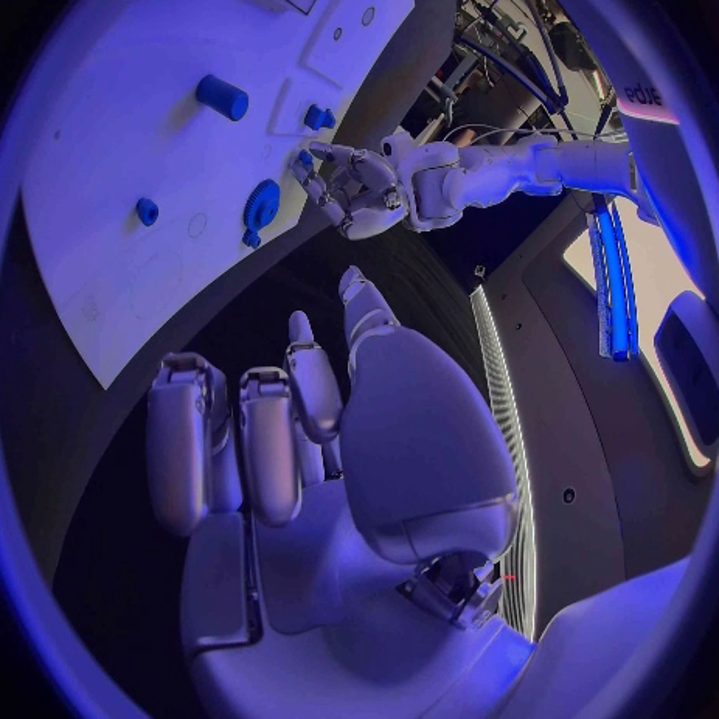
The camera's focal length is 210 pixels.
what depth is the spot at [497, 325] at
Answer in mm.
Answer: Roughly 2422mm.
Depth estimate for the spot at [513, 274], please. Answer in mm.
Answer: Roughly 2510mm.
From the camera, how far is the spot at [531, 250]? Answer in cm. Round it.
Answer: Roughly 236cm.
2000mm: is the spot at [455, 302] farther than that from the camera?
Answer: Yep.
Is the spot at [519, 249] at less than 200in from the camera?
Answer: Yep.
